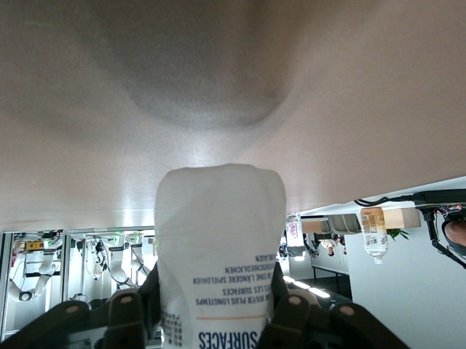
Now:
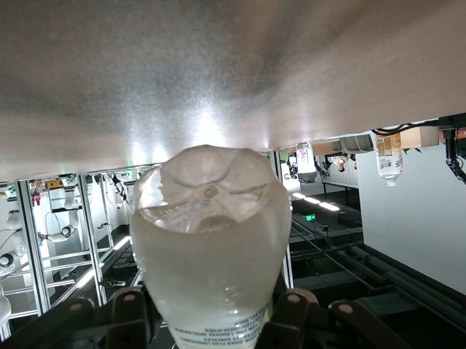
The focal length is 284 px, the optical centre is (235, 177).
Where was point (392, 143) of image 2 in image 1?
[377, 221]
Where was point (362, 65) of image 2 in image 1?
[322, 94]
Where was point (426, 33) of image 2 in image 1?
[350, 73]
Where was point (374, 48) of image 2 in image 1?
[325, 80]
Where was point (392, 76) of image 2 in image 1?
[345, 112]
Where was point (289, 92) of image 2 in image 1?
[279, 117]
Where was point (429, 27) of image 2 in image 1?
[349, 69]
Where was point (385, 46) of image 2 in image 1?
[331, 80]
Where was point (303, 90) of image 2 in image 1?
[288, 116]
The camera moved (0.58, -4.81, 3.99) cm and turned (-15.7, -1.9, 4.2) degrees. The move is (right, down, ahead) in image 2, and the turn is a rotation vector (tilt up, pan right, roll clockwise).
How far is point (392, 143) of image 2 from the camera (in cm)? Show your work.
Same point in image 1: (377, 221)
Lens distortion: small
Without the rotation = (377, 221) rotated by (15.7, 1.9, -4.2) degrees = (389, 132)
Shift in y = 132 - 143 = -11 px
Pixels from centre = 132 - 177 = -45 px
Depth = (focal length · move down - pixels from centre · move ahead) / shift = (284 · (-4.81) - (-45) · 3.99) / (-11) = (-1366.04 - (-179.55)) / (-11) = -1186.49 / (-11) = 107.9 cm
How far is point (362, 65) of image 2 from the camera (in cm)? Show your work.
Same point in image 1: (322, 94)
Lens distortion: small
Without the rotation = (322, 94) rotated by (15.7, 1.9, -4.2) degrees = (335, -10)
Shift in y = -10 - 65 = -75 px
Pixels from centre = -10 - 177 = -187 px
Depth = (focal length · move down - pixels from centre · move ahead) / shift = (284 · (-4.81) - (-187) · 3.99) / (-75) = (-1366.04 - (-746.13)) / (-75) = -619.91 / (-75) = 8.3 cm
